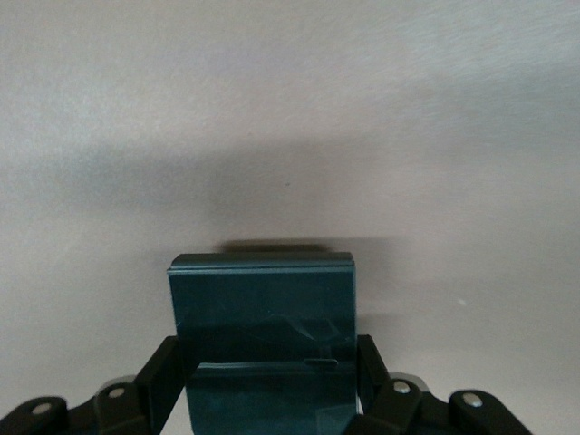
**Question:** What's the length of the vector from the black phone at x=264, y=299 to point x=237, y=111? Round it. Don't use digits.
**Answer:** Eight centimetres

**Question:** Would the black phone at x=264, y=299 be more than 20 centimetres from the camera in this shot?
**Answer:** No

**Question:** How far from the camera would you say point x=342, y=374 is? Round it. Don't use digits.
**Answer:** Fourteen centimetres

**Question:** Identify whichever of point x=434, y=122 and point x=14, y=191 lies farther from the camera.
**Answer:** Point x=14, y=191

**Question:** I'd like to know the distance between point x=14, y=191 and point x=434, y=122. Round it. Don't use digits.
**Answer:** Nineteen centimetres

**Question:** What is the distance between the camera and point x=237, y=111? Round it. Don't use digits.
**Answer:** Fourteen centimetres

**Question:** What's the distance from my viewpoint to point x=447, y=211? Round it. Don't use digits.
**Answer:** Fifteen centimetres

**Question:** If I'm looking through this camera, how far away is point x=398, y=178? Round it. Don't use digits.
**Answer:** Fourteen centimetres

